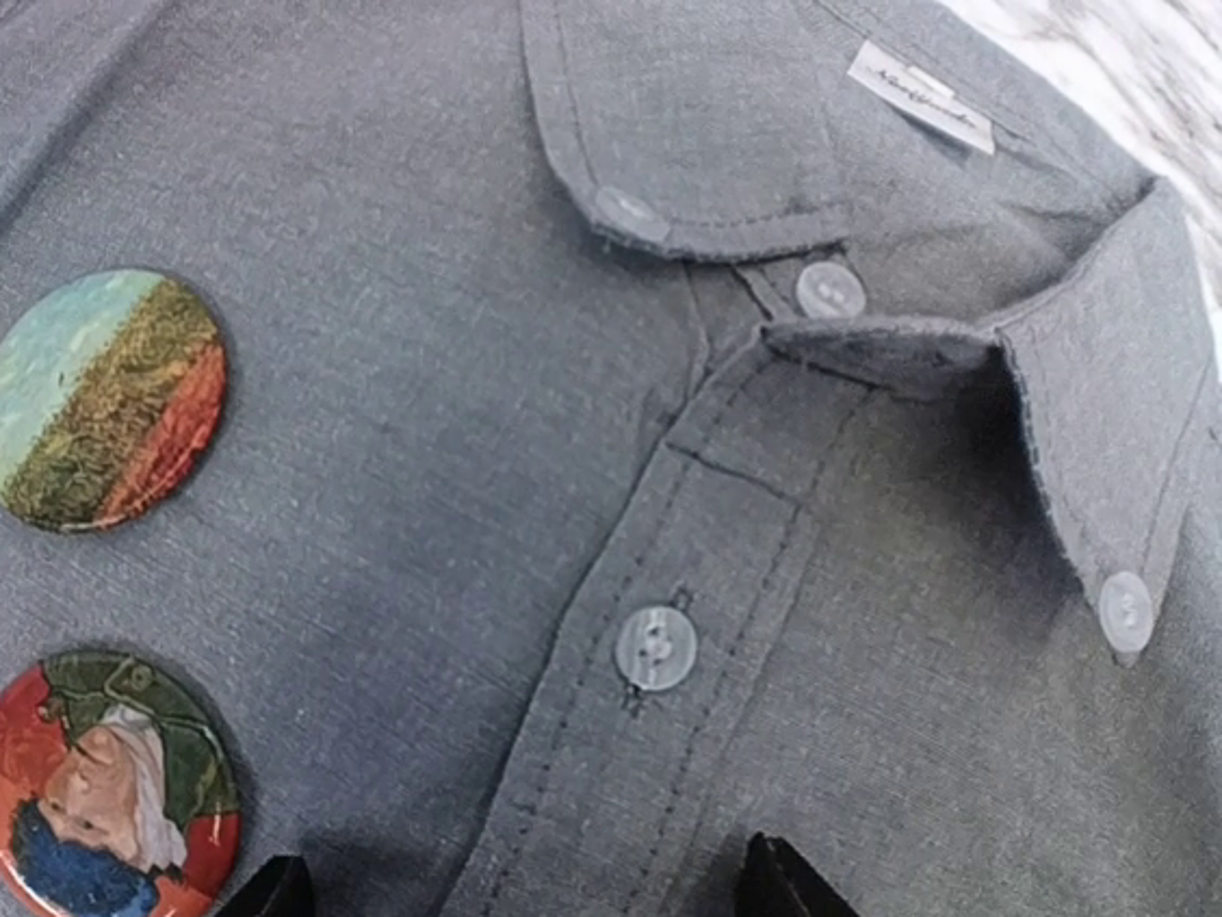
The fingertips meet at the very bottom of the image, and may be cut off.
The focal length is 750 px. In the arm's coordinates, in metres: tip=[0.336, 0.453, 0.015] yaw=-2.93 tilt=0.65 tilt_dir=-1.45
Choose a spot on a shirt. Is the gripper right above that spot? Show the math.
Shirt: at (497, 239)
Going straight down, the gripper lands at: (519, 893)
Offset right in the image ≈ -0.002 m
Offset up in the image ≈ 0.096 m
Image right, in the arm's axes = (cos(yaw), sin(yaw)) = (cos(-2.93), sin(-2.93)) = (-0.978, -0.210)
Image up, in the arm's axes = (-sin(yaw), cos(yaw)) = (0.210, -0.978)
Move = offset right * image right + offset up * image up = -0.002 * (-0.978, -0.210) + 0.096 * (0.210, -0.978) = (0.022, -0.093) m
Goal = tip + move = (0.336, 0.453) + (0.022, -0.093) = (0.358, 0.360) m
Distance to move = sqrt(0.022^2 + (-0.093)^2) = 0.096 m
Lined up (within 0.02 m)? 0.096 >= 0.02, so no
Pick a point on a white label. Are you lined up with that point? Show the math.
White label: at (878, 70)
Going straight down, the gripper lands at: (519, 893)
Offset right in the image ≈ 0.080 m
Offset up in the image ≈ 0.149 m
Image right, in the arm's axes = (cos(yaw), sin(yaw)) = (cos(-2.93), sin(-2.93)) = (-0.978, -0.210)
Image up, in the arm's axes = (-sin(yaw), cos(yaw)) = (0.210, -0.978)
Move = offset right * image right + offset up * image up = 0.080 * (-0.978, -0.210) + 0.149 * (0.210, -0.978) = (-0.047, -0.163) m
Goal = tip + move = (0.336, 0.453) + (-0.047, -0.163) = (0.289, 0.290) m
Distance to move = sqrt((-0.047)^2 + (-0.163)^2) = 0.170 m
Lined up (within 0.02 m)? 0.170 >= 0.02, so no
